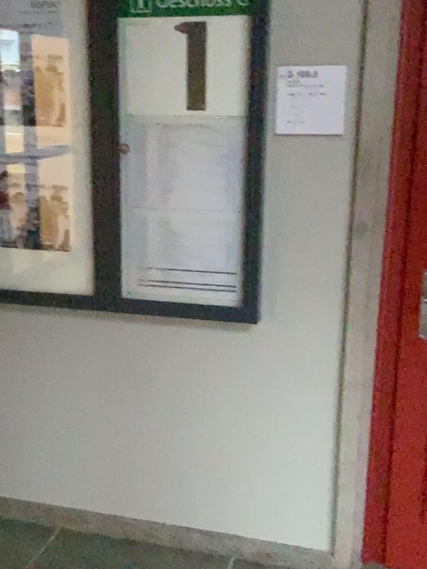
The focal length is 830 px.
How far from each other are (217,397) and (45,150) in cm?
105

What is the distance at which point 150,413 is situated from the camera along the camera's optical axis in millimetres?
2999

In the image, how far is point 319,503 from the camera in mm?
2918

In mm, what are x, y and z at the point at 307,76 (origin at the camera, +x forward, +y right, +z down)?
(2603, 290, -643)

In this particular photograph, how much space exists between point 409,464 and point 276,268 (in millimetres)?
803

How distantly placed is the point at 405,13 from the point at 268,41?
41 centimetres

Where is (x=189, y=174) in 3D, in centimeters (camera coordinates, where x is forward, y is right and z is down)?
(277, -8, -36)

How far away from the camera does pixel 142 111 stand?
2.76 metres

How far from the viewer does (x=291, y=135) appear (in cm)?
265

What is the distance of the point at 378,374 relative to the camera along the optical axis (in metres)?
2.79

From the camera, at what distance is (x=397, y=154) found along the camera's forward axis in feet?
8.60

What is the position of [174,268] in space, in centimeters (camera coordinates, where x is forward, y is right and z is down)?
(285, -13, -6)

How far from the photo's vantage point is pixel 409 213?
267 centimetres

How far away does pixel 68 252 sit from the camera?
2.93 metres

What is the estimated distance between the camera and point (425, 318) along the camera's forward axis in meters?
2.73
